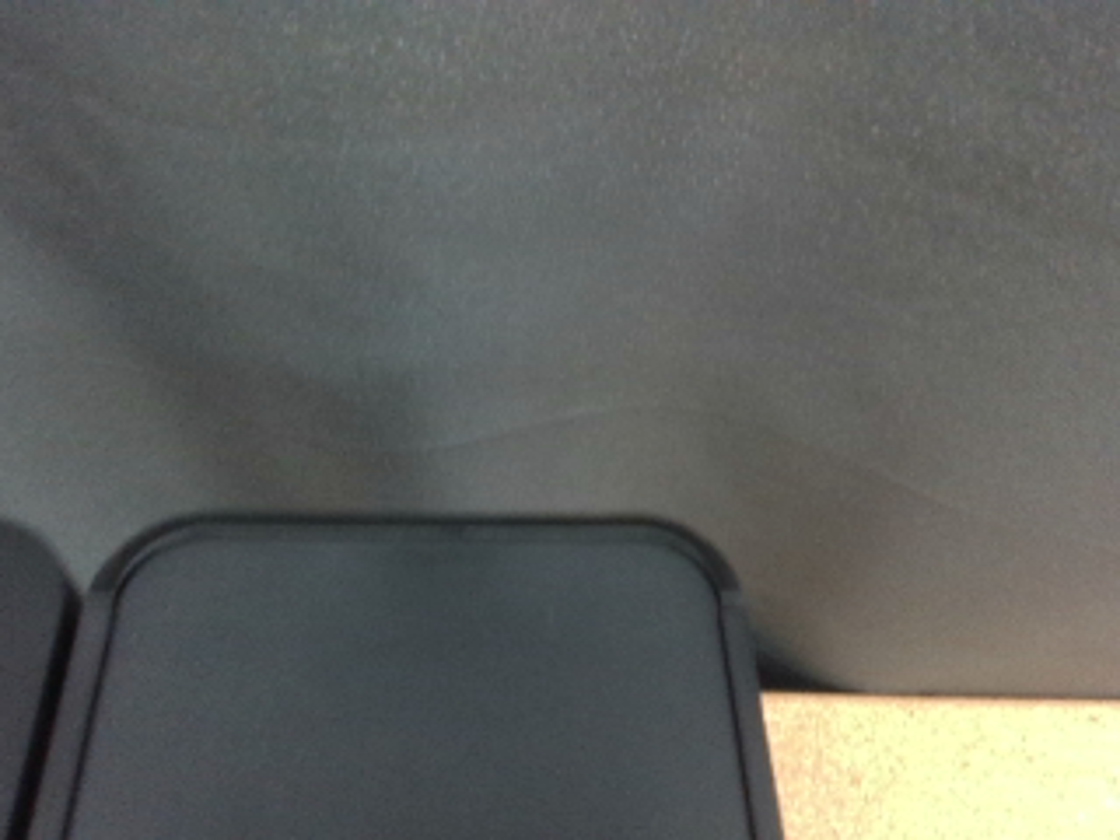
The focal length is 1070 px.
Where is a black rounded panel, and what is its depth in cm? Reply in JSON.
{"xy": [404, 684], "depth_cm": 18.7}
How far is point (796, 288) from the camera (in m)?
0.304
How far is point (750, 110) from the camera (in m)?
0.254
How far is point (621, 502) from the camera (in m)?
0.407
